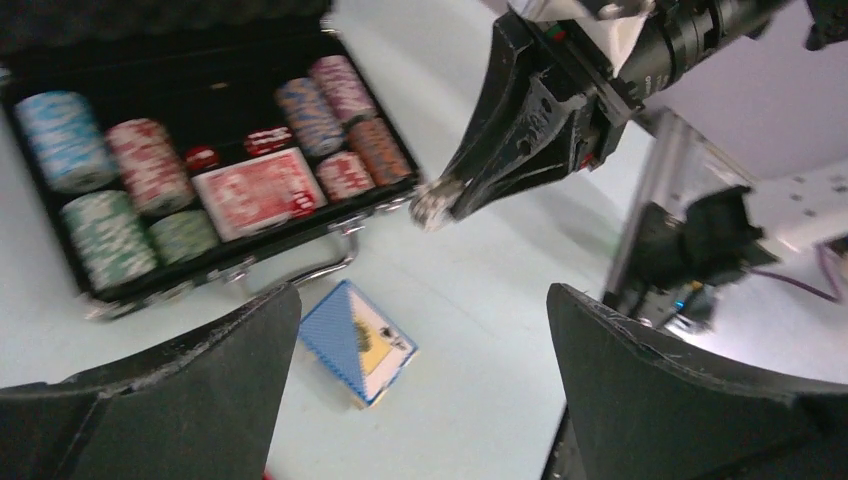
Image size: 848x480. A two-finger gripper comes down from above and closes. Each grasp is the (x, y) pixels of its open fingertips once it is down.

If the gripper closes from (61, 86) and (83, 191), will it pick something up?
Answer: Yes

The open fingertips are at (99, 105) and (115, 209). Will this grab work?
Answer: No

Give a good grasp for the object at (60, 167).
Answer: [[46, 87], [91, 188]]

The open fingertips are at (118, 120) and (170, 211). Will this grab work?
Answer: Yes

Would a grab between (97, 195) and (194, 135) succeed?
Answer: No

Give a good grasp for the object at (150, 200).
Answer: [[122, 118], [172, 211]]

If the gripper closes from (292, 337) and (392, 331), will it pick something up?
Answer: No

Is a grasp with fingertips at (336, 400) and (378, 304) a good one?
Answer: Yes

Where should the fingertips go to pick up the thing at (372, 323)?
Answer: [[317, 382], [386, 308]]

